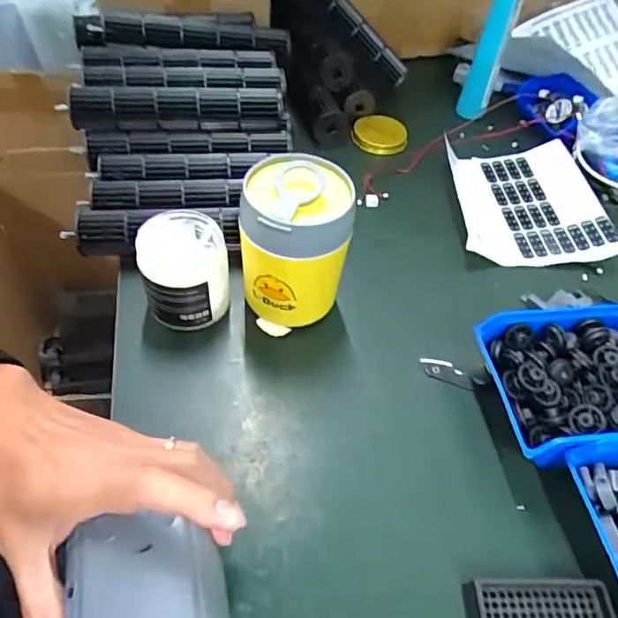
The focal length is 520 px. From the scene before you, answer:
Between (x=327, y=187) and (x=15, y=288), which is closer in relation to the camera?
(x=327, y=187)

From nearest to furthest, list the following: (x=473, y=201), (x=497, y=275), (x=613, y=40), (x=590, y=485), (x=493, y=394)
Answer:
(x=590, y=485)
(x=493, y=394)
(x=497, y=275)
(x=473, y=201)
(x=613, y=40)

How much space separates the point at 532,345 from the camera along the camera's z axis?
1.416 feet

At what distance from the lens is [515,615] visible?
0.333 meters

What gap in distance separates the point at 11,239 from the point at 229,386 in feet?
3.030

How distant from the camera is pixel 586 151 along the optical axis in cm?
65.6

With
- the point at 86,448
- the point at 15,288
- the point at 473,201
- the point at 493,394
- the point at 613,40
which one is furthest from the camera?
the point at 15,288

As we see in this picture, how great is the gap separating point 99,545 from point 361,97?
579mm

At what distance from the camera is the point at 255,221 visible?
0.392 metres

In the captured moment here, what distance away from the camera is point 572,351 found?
16.78 inches

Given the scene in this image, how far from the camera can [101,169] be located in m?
0.561

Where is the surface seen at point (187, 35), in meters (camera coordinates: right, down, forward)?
(-0.143, -0.322, 0.608)

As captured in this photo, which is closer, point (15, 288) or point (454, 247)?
point (454, 247)

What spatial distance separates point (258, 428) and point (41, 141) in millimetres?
964

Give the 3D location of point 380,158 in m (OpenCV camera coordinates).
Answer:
(0.094, -0.200, 0.685)

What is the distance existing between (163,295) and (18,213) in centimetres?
81.8

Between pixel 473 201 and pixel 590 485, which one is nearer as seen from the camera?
pixel 590 485

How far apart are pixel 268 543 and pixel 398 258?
356 millimetres

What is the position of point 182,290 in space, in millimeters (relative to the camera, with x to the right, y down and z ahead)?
(-105, -15, 426)

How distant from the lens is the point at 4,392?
0.313 m

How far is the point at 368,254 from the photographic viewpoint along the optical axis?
629mm

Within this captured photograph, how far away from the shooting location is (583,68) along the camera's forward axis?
78.9 cm

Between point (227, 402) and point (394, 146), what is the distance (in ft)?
1.377
